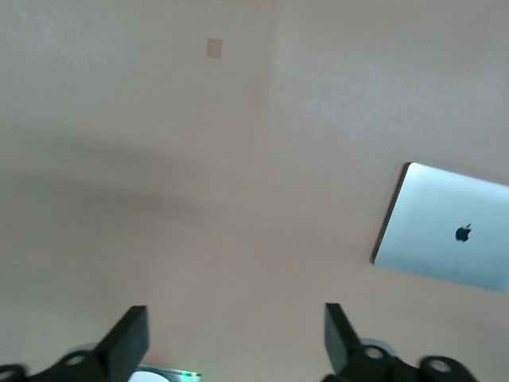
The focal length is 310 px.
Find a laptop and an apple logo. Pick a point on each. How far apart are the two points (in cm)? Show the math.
Laptop: at (446, 228), depth ≈ 59.3 cm
Apple logo: at (462, 234), depth ≈ 59.7 cm
Difference across the image ≈ 3.6 cm
Depth difference = 59.7 - 59.3 = 0.4 cm
Total distance = √(difference across the image² + depth difference²) = √(3.6² + 0.4²) = 3.6 cm
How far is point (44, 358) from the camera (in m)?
0.631
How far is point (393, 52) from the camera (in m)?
0.514
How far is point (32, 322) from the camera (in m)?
0.609
